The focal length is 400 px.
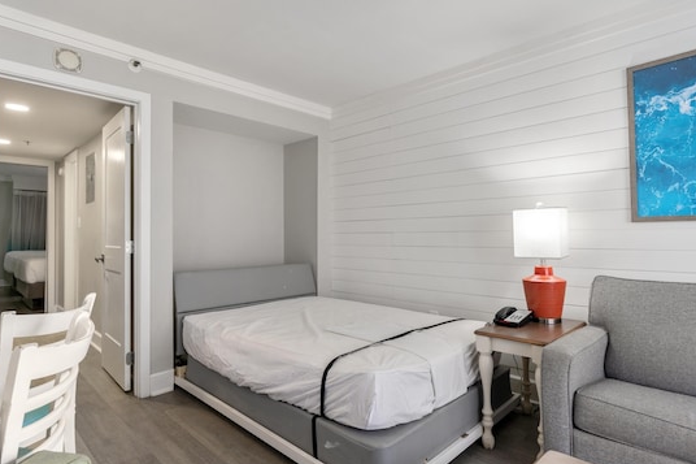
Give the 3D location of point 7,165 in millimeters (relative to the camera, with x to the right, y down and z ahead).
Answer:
(-5418, -1044, 6372)

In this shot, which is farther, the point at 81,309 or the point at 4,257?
the point at 4,257

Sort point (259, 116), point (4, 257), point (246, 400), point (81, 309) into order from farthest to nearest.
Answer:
point (4, 257) → point (259, 116) → point (246, 400) → point (81, 309)

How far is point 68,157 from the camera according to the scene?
5.53m

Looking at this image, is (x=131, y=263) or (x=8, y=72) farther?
(x=131, y=263)

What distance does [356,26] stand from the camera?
8.78 ft

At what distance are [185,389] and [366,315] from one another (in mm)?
1491

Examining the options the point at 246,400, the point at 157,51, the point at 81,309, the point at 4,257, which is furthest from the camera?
the point at 4,257

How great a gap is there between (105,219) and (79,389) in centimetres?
140

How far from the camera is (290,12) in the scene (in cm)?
251

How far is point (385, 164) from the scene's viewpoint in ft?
12.6

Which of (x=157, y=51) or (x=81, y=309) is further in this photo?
(x=157, y=51)

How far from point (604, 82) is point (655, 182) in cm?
71

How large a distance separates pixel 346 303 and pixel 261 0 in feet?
7.73

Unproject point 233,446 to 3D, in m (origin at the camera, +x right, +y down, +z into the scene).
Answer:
(-0.66, 1.23, 2.25)

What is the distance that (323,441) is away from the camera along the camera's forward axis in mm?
1860

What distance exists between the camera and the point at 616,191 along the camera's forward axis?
252 centimetres

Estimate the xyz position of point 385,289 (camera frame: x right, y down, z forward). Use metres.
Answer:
(0.35, 0.55, 3.80)

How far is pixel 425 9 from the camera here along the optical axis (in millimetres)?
2490

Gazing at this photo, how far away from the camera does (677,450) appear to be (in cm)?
156

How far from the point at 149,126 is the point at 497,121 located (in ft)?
8.56

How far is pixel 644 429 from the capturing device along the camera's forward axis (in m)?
1.64

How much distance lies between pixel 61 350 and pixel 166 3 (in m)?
2.14
